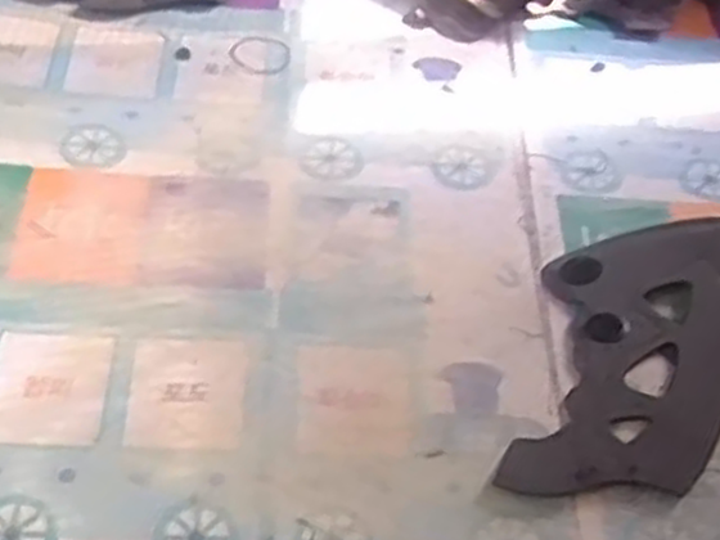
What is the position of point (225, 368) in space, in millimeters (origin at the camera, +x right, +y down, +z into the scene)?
(-72, 53, 538)

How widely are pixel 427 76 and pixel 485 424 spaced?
0.290 m

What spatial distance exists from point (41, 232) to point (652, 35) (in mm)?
480

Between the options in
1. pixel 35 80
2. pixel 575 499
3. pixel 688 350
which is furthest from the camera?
pixel 35 80

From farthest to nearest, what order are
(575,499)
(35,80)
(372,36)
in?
1. (372,36)
2. (35,80)
3. (575,499)

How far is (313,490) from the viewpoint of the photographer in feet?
1.621

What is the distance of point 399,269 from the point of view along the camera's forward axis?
0.594m

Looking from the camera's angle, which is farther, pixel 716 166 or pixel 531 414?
pixel 716 166

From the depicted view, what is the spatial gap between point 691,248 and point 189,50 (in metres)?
0.363

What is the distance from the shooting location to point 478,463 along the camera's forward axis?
0.518 m

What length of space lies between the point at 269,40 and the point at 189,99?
0.088 meters

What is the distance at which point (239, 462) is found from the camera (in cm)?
49.9

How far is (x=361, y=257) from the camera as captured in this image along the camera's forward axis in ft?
1.957

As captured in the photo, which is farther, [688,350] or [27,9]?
[27,9]

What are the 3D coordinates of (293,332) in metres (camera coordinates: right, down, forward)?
(-0.037, 0.035, 0.558)

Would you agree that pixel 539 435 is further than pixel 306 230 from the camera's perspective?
No

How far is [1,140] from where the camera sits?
0.629 metres

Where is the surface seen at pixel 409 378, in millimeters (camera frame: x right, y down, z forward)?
(27, 59, 548)

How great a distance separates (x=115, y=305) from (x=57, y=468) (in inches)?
4.10

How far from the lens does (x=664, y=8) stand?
2.660 ft

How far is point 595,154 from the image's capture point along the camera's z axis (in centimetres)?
69.1

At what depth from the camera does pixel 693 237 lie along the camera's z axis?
2.020 ft

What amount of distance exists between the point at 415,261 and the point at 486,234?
0.058 meters
